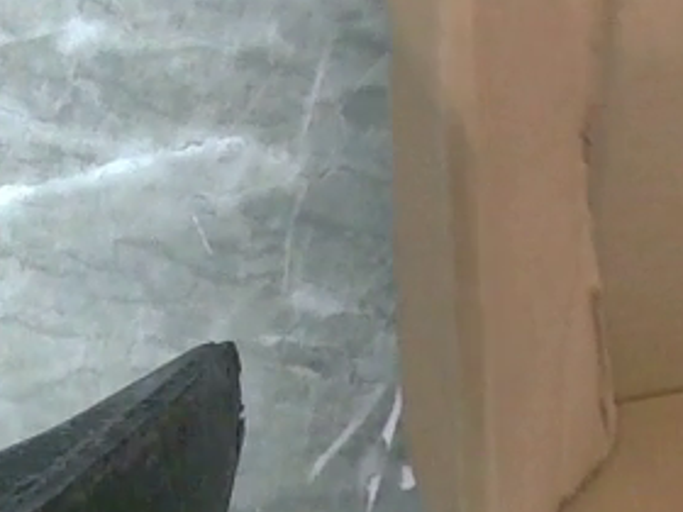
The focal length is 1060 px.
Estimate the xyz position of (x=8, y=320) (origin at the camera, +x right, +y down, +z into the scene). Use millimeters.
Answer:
(-62, 12, 215)

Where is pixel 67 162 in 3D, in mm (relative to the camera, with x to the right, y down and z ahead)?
(-52, -18, 215)

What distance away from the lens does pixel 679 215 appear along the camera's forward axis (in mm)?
221

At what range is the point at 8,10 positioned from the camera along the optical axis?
21.3 cm

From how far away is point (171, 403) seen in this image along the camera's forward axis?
0.413 ft

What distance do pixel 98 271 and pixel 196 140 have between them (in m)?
0.032

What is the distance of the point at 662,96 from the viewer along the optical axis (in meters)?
0.214

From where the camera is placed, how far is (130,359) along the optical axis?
218 millimetres

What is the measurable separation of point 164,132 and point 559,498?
0.105 meters

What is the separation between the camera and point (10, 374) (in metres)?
0.215

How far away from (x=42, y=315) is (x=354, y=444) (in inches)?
2.62

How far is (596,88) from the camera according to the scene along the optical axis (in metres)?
0.209

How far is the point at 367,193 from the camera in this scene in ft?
0.733

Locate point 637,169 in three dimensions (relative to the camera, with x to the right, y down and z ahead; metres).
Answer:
(0.063, -0.018, 0.217)

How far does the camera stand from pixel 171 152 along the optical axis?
0.715ft
